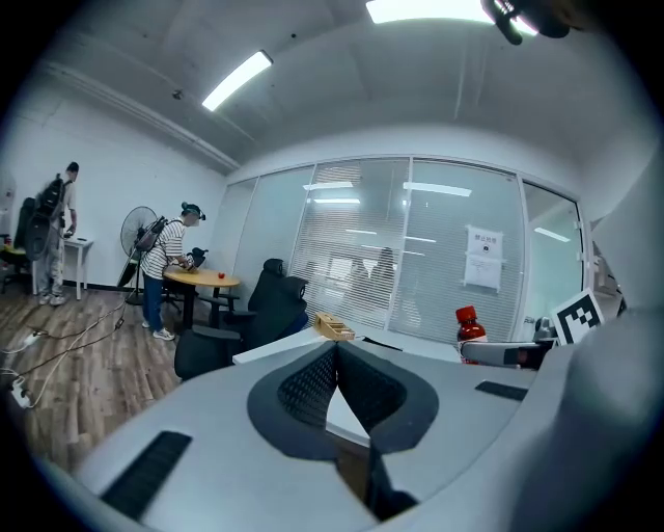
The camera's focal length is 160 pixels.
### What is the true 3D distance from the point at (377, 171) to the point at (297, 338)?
1.58 m

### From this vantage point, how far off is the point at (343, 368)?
0.09 m

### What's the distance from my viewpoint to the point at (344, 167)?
1.54 m

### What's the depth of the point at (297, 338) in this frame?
0.75 m

